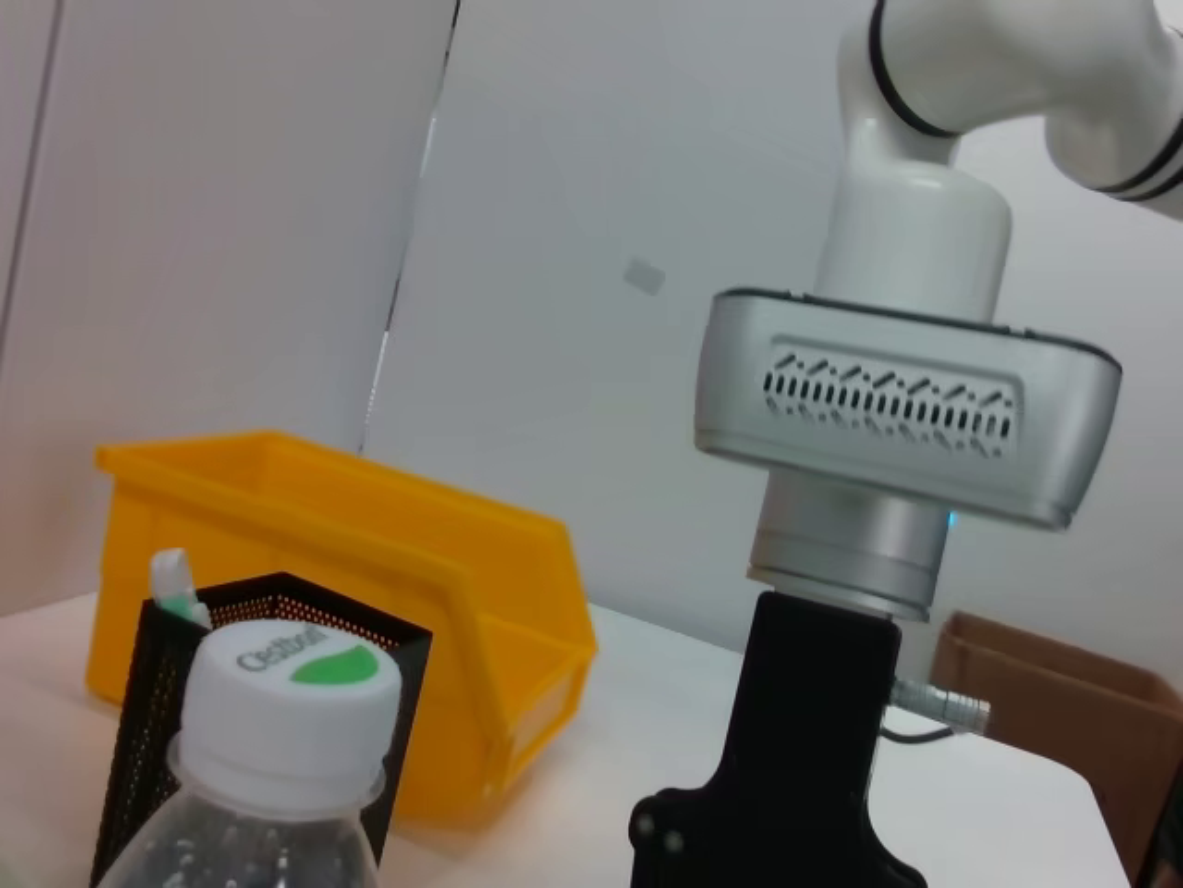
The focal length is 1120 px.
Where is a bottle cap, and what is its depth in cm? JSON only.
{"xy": [289, 713], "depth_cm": 16.0}
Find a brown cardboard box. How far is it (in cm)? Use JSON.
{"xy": [1102, 716], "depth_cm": 237.5}
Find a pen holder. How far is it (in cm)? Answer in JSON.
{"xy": [141, 781], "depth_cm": 36.9}
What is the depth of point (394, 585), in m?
0.472
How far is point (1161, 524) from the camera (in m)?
2.637
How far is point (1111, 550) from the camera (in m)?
2.669
